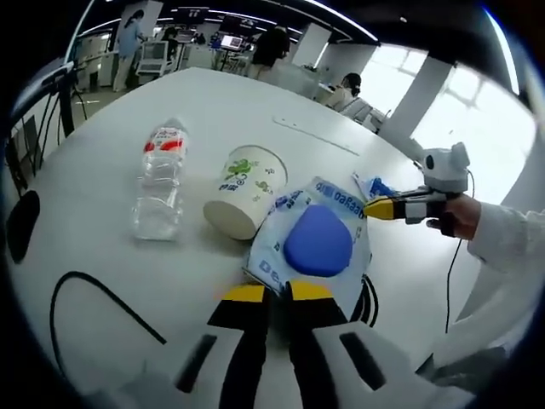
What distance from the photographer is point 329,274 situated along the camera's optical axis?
0.498 feet

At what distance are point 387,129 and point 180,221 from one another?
340.7 cm

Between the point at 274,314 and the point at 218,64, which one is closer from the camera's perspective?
the point at 274,314

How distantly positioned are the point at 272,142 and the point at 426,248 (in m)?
0.45

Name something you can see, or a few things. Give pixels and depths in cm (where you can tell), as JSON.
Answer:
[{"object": "blue-and-white plastic tissue pack", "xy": [270, 246], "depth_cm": 14.6}, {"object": "clear bottle", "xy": [159, 177]}, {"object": "black cable", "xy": [106, 289]}, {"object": "tipped paper cup", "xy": [243, 192], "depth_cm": 14.7}, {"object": "wide white desk", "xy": [255, 102], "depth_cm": 49.6}]

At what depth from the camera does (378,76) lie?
107.95 inches

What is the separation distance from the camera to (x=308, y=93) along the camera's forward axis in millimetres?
1404

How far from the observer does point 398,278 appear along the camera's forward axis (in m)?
0.22

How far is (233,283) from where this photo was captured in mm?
145

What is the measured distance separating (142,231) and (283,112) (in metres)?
0.52

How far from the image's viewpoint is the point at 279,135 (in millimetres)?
381

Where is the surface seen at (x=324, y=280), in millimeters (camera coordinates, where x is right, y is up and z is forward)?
(41, -70, 147)

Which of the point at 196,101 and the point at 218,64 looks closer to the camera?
the point at 196,101

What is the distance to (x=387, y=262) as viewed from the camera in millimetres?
240

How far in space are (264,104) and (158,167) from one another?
1.559 feet

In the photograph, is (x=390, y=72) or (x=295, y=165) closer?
(x=295, y=165)

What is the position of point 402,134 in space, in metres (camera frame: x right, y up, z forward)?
(2.022, 1.124, 2.257)

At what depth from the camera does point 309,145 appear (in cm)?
40.6
